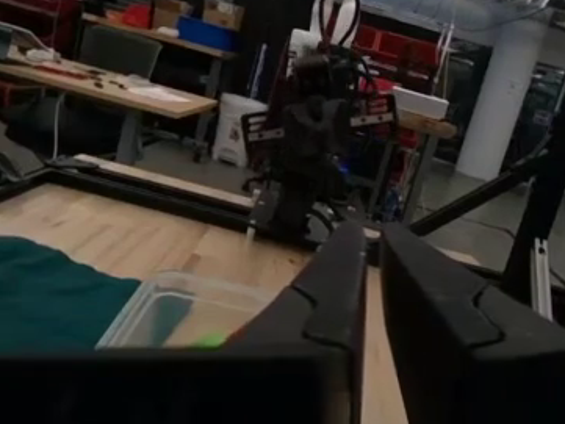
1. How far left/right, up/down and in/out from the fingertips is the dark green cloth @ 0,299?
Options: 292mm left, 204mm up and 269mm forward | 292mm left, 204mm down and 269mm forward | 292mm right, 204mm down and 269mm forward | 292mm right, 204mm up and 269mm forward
292mm left, 204mm down and 269mm forward
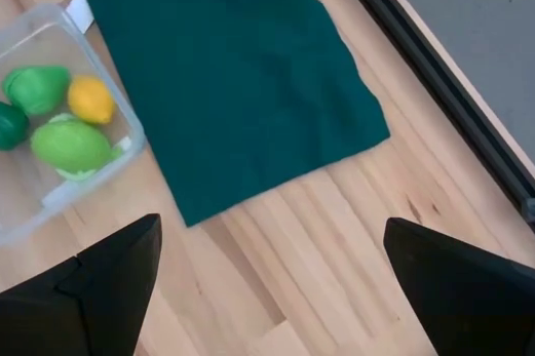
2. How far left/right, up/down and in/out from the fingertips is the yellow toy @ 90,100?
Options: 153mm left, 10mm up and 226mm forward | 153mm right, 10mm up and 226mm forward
153mm left, 10mm up and 226mm forward
